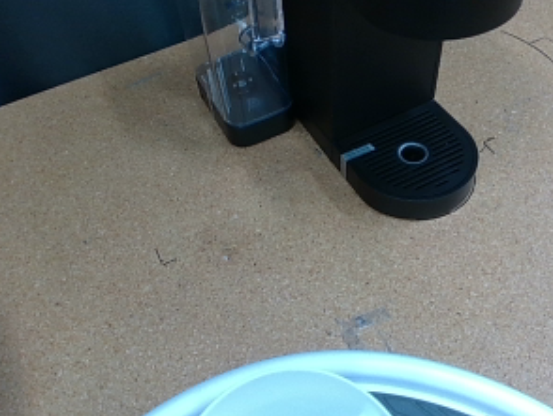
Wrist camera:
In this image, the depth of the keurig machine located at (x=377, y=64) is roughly 20 in.
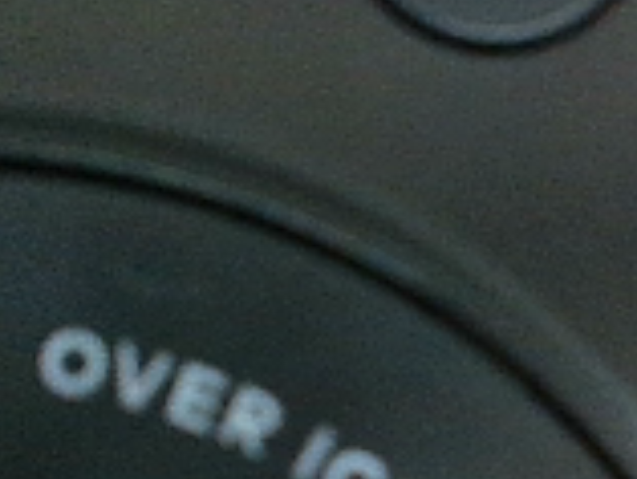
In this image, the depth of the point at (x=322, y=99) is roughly 2 in.
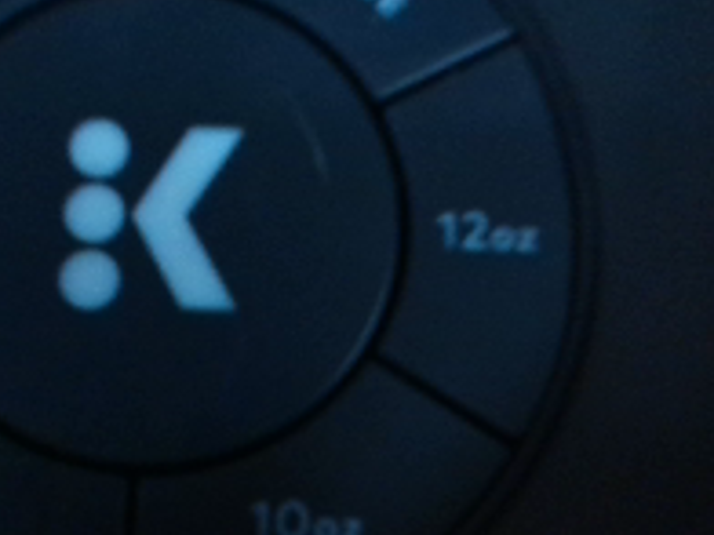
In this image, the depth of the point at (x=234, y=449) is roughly 3 in.
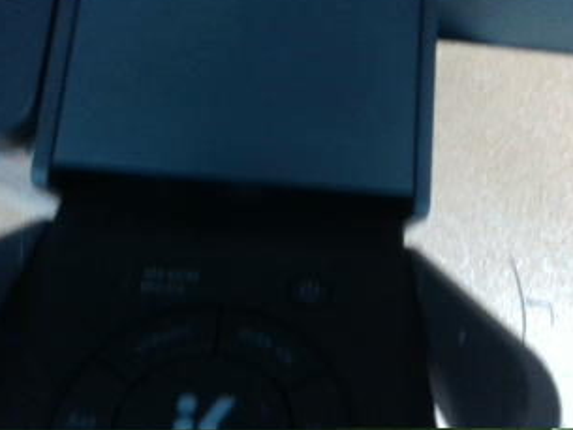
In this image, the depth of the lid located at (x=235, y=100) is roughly 7 in.
